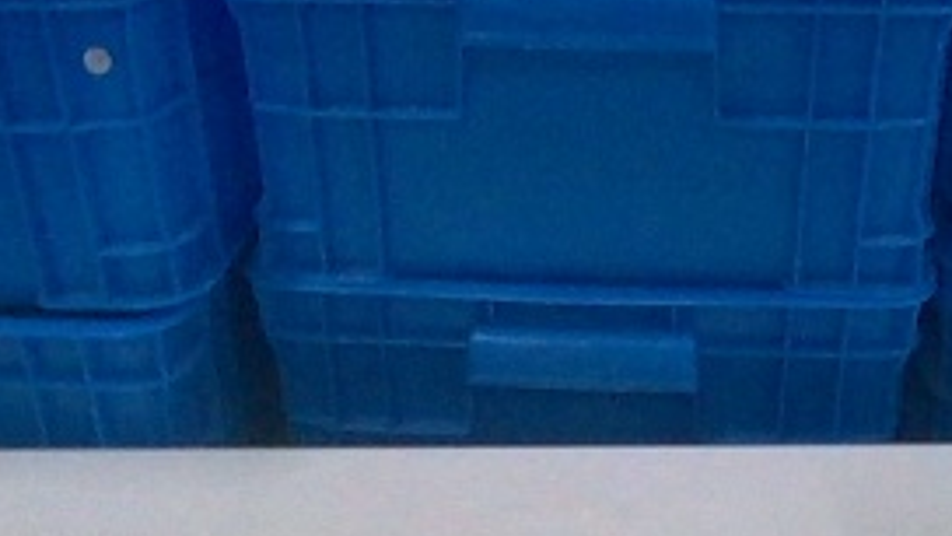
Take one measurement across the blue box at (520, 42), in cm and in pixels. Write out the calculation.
Physical size: about 28.7 cm
Opposite edges: (246, 42), (943, 42)
Size in pixels = 943 - 246 = 697 px
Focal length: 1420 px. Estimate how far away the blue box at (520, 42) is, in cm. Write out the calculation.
Depth = focal length * physical size / size in pixels = 1420 * 28.7 / 697 = 58.5 cm
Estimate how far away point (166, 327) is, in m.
0.600
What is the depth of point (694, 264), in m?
0.630
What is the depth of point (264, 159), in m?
0.615
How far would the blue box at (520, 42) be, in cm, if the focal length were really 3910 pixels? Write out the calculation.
Depth = focal length * physical size / size in pixels = 3910 * 28.7 / 697 = 161.0 cm
